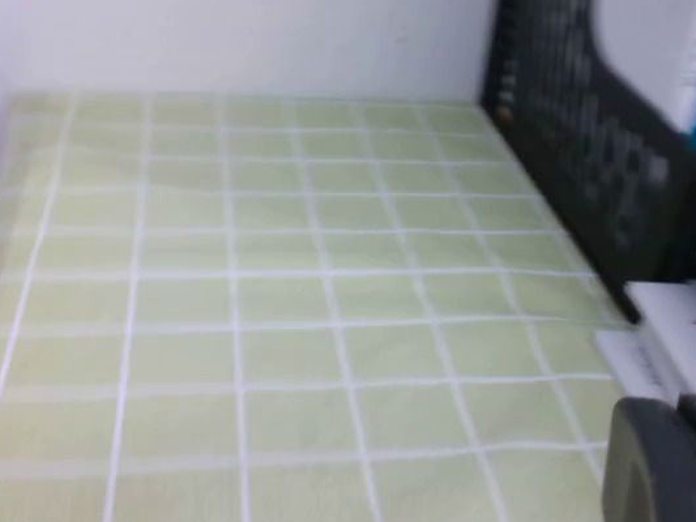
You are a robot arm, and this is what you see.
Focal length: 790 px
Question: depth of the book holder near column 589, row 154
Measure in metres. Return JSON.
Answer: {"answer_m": 0.466}

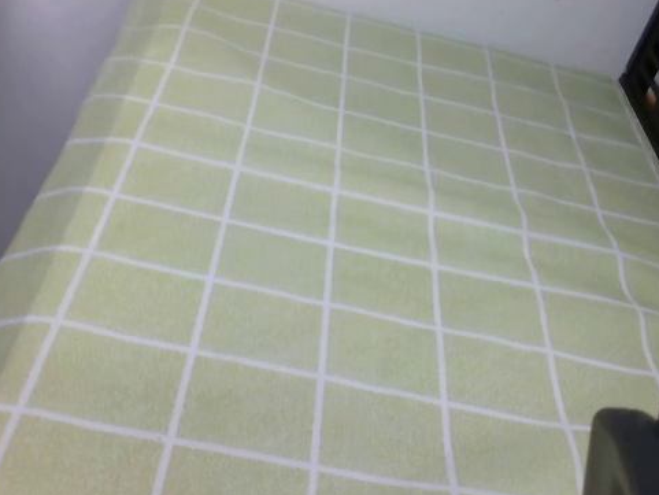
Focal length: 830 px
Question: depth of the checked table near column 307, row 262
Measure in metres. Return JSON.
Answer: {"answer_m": 0.365}

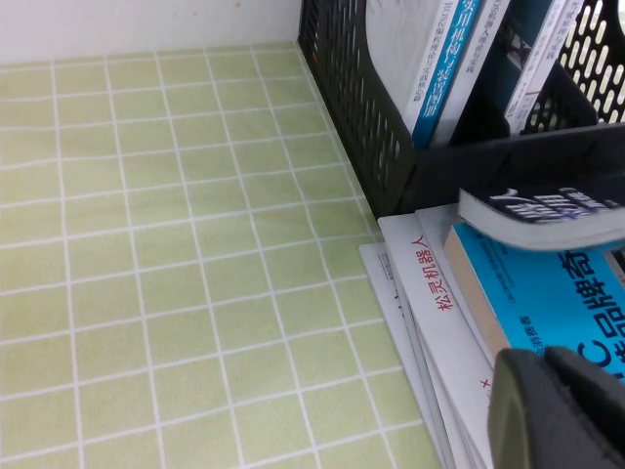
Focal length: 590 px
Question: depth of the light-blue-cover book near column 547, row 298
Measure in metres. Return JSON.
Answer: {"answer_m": 0.411}

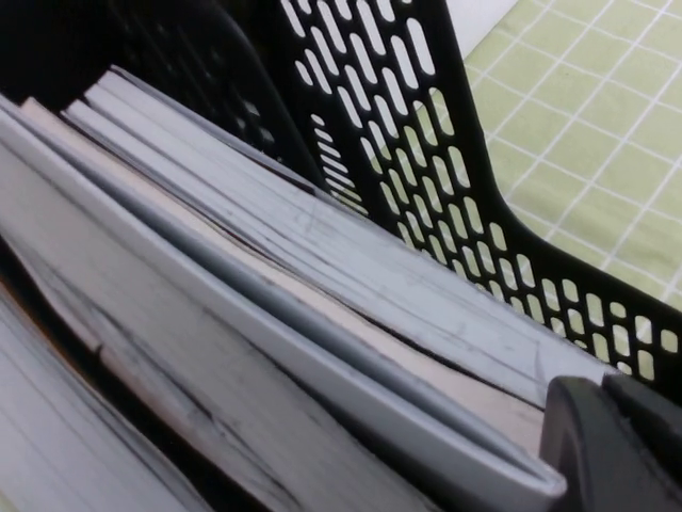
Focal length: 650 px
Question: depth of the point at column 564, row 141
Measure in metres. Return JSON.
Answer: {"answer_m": 0.506}

